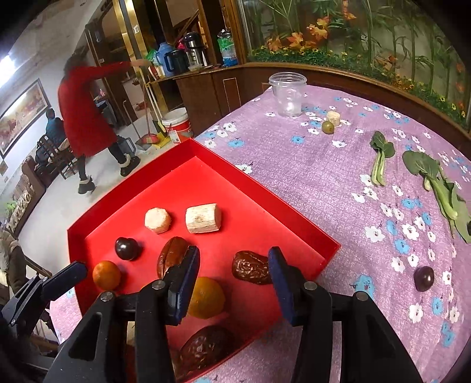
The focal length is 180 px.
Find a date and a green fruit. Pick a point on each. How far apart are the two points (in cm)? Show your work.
Date: at (249, 265), depth ~ 14.5 cm
Green fruit: at (327, 127), depth ~ 26.9 cm
Gap across the image ~ 24.3 cm
Depth gap = 26.9 - 14.5 = 12.4 cm
Distance = sqrt(gap across the image**2 + depth gap**2) = sqrt(24.3**2 + 12.4**2) = 27.3 cm
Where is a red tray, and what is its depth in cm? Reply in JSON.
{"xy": [188, 176], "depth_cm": 24.6}
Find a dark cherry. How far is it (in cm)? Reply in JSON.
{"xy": [128, 249], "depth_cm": 16.7}
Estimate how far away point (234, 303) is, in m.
0.142
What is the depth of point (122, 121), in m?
2.846
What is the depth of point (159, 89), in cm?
154.8
